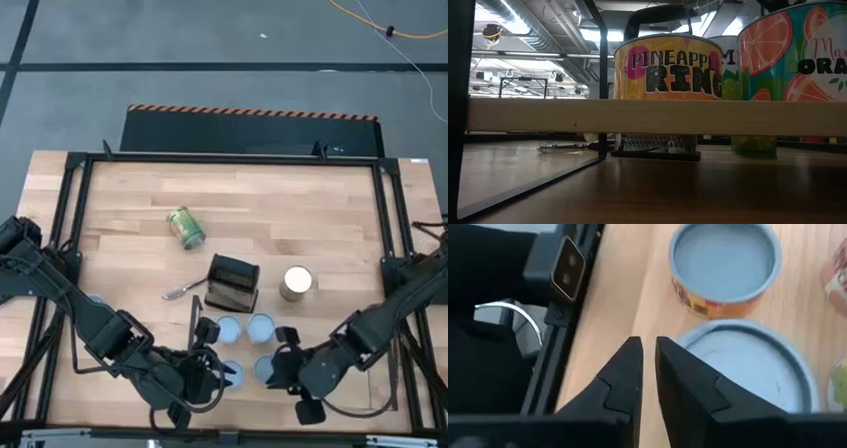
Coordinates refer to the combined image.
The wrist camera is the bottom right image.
Looking down the gripper's axis, the fingertips are behind the blue-topped can at (747, 377) by 17 mm.
Viewed through the wrist-mounted camera, the blue-topped can at (747, 377) is displaced vertically from the gripper's boresight by 23 mm down.
The lateral shift required before the jaws line up with the blue-topped can at (747, 377) is 44 mm right.
